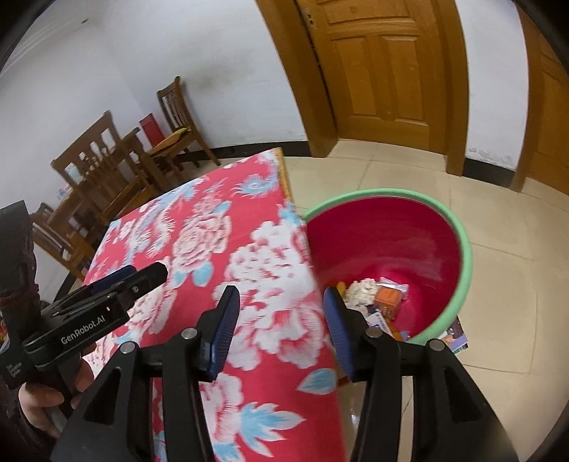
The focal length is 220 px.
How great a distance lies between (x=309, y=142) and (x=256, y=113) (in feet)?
1.45

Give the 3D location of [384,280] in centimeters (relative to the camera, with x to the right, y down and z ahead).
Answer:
(22.0, 9.6, 42.8)

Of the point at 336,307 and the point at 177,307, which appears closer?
the point at 336,307

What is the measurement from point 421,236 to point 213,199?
1.181 ft

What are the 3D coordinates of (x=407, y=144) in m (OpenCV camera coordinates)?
(0.818, -0.599, 1.178)

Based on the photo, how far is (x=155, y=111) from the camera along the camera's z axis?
180.7 centimetres

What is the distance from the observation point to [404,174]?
104.7 centimetres

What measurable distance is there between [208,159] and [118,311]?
87.57 inches

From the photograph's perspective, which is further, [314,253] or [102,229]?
[102,229]

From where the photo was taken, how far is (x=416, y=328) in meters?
0.33

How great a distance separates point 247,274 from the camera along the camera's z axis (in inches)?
9.71

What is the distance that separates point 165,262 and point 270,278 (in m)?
0.19

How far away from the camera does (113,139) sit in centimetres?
82.0

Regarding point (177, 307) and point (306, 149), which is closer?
point (177, 307)

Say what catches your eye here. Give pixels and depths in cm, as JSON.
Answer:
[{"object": "crumpled white paper ball", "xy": [361, 291], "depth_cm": 41.8}, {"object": "orange packet", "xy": [389, 296], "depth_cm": 37.5}, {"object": "printed paper", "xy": [456, 336], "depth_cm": 30.8}]

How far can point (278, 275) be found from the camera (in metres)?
0.23

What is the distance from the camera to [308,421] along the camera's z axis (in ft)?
0.42

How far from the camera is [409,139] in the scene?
3.750 feet
